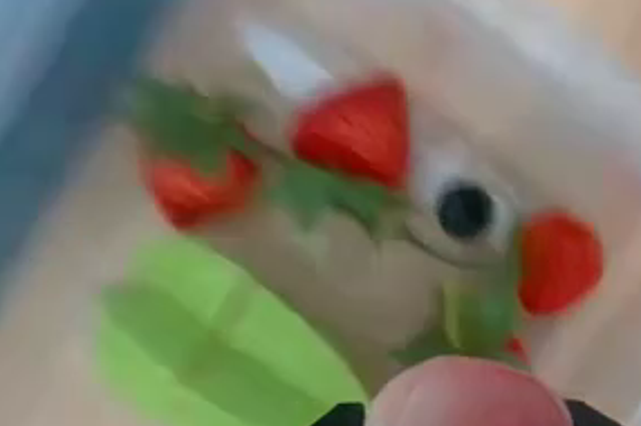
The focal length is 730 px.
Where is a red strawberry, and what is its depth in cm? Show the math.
Pixel: (559, 238)
Endpoints: (560, 211), (560, 310)
Size in the image = 310 - 211 = 99 px
Real size: about 2.5 cm
Depth = focal length * real size / size in the image = 730 * 2.5 / 99 = 18.4 cm
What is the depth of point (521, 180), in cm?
20.4
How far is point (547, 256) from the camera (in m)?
0.185
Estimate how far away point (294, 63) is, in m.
0.213
